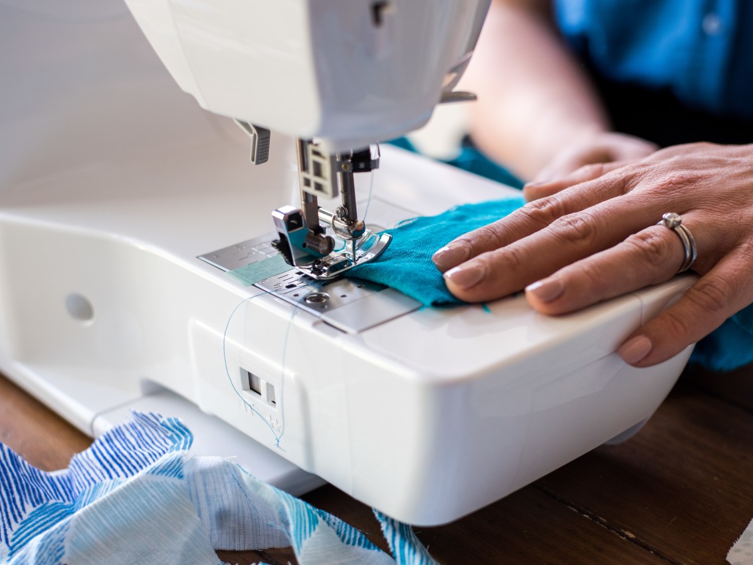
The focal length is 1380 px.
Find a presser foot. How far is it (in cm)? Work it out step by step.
Position in the image: (347, 256)
Opposite edges: (306, 275), (391, 236)
Size in the image = √((391 - 306)² + (275 - 236)²) = 94 px
Actual size ≈ 3.3 cm
Distance = focal length × actual size / size in the image = 1380 × 3.3 / 94 = 48.4 cm
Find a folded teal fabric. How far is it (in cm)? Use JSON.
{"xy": [464, 219], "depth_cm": 52.8}
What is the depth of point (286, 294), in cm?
47.2
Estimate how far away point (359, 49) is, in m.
0.42
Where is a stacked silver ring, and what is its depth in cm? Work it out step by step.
Position in the image: (684, 236)
Opposite edges: (668, 213), (692, 263)
Size in the image = √((692 - 668)² + (263 - 213)²) = 55 px
Actual size ≈ 2.0 cm
Distance = focal length × actual size / size in the image = 1380 × 2.0 / 55 = 50.2 cm
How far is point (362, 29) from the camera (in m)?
0.42
